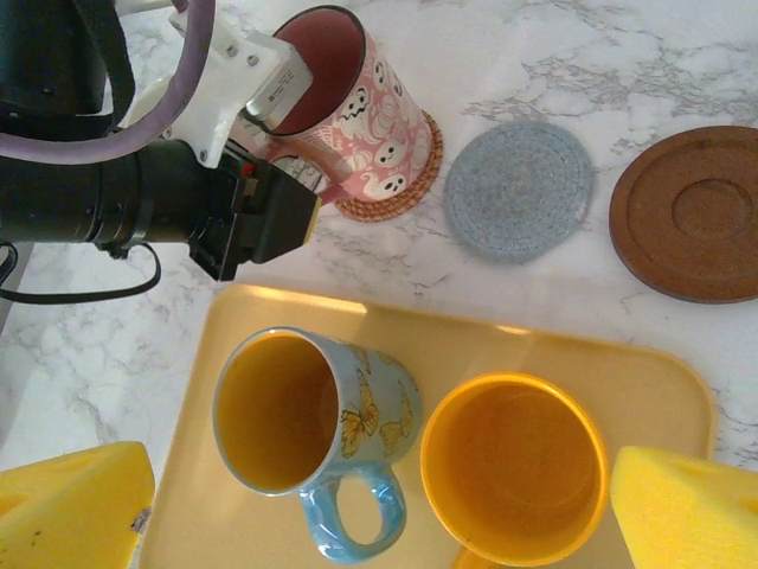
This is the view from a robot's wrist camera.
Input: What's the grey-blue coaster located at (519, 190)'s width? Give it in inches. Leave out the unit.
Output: 4.1
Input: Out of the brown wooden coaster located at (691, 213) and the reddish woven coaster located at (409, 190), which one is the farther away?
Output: reddish woven coaster
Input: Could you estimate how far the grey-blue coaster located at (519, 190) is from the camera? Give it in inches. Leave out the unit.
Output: 13.0
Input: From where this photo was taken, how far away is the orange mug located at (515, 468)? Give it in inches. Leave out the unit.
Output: 11.2
